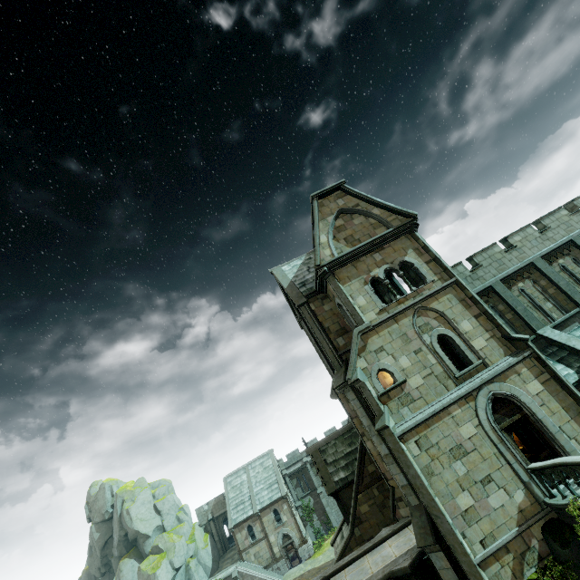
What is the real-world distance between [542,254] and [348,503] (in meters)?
20.9

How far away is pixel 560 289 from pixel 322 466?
64.2ft

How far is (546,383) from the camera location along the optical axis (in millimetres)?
12609

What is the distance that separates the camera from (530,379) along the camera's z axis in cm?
1275

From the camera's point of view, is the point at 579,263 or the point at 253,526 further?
the point at 253,526

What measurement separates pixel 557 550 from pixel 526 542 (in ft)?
2.73

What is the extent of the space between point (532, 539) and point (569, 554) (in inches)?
39.4

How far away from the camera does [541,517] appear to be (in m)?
10.6

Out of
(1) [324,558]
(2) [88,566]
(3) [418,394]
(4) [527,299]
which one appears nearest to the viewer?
(3) [418,394]

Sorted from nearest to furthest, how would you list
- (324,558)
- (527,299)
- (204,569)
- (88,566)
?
(527,299), (324,558), (204,569), (88,566)

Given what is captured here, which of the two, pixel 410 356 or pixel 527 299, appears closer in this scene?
pixel 410 356

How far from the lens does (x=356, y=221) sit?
57.7ft

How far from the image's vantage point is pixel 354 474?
20.9 m

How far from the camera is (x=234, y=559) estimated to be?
3925 cm

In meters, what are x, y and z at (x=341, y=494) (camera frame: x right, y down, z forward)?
(3.65, 14.56, 20.66)

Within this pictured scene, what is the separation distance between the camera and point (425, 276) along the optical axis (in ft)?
51.1

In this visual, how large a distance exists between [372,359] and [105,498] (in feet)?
180

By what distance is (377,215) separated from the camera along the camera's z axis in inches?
678

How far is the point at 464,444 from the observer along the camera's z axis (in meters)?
11.9

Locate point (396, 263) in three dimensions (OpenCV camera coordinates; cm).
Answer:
(592, -149, 1612)

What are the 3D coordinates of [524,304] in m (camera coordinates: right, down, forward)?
(13.48, 0.86, 16.69)

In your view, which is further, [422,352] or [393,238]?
[393,238]

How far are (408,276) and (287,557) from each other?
4085 centimetres
